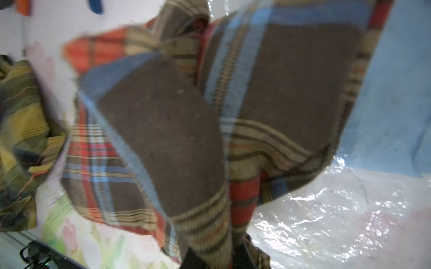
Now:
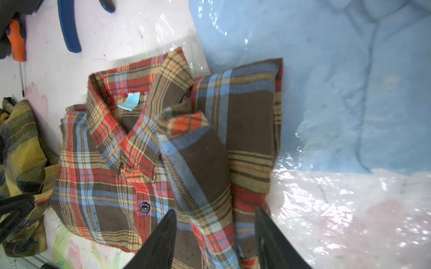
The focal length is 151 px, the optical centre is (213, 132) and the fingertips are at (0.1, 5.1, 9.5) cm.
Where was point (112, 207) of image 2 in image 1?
[128, 183]
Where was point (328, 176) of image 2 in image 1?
[375, 176]
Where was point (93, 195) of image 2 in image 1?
[106, 171]
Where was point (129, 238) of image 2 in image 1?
[145, 217]
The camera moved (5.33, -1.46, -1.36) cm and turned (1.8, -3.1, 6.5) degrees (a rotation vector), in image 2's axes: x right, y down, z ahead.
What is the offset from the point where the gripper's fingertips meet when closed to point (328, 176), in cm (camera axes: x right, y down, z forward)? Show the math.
Match in image 1: (375, 176)
Lens distortion: small
With the camera's turn undone = (375, 176) rotated by (-1.8, 3.1, -6.5) degrees = (400, 164)
Shift in x = 400 - 328 = 72 px
Pixels from centre = 400 - 213 = 187 px
Depth = (focal length * move right - pixels from centre * move ahead) / shift = (151 * 5.33 - 187 * (-1.36)) / 72 = (804.83 - (-254.32)) / 72 = 1059.15 / 72 = 14.7 cm
Right of the camera: about 11.3 cm
Down from the camera: about 4.0 cm
Offset = (right, down, depth) - fingertips = (11.3, 4.0, 14.7) - (0.1, 5.1, 9.5) = (11.2, -1.1, 5.2) cm
Would the fingertips close on that exact spot? no
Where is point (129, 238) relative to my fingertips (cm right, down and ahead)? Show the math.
Match in image 1: (145, 217)
Lens distortion: small
With the camera's turn undone = (145, 217) rotated by (-1.8, 3.1, -6.5) degrees = (164, 228)
Shift in x = 164 - 129 = 35 px
Pixels from centre = 164 - 213 = -49 px
Depth = (focal length * move right - pixels from centre * move ahead) / shift = (151 * 5.33 - (-49) * (-1.36)) / 35 = (804.83 - 66.64) / 35 = 738.19 / 35 = 21.1 cm
Right of the camera: about -11.7 cm
Down from the camera: about 13.8 cm
Offset = (right, down, depth) - fingertips = (-11.7, 13.8, 21.1) - (0.1, 5.1, 9.5) = (-11.8, 8.7, 11.6) cm
Would the fingertips close on that exact spot? no
